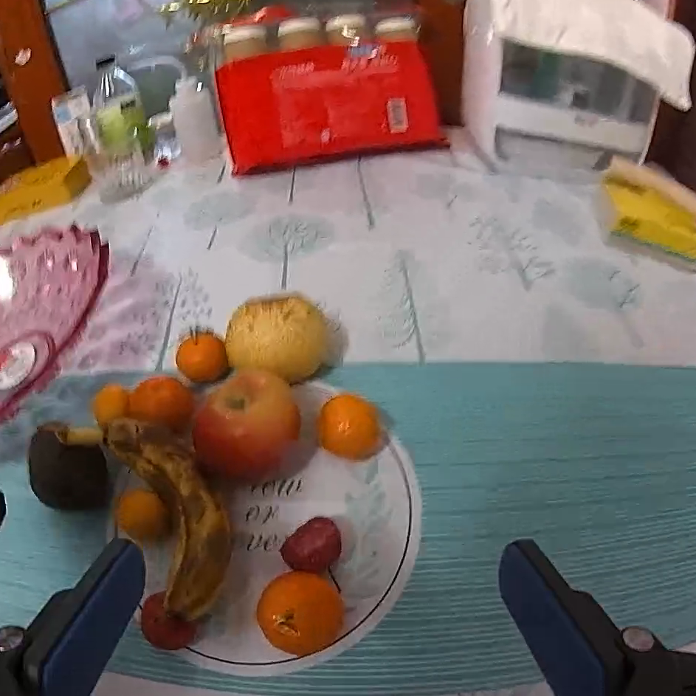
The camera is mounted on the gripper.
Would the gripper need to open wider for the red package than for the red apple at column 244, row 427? yes
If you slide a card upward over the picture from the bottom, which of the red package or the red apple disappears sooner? the red apple
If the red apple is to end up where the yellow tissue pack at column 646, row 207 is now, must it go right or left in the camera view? right
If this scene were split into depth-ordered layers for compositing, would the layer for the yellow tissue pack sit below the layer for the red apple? yes
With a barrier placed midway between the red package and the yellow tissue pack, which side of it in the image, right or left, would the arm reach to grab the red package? left
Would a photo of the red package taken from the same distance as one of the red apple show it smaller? no
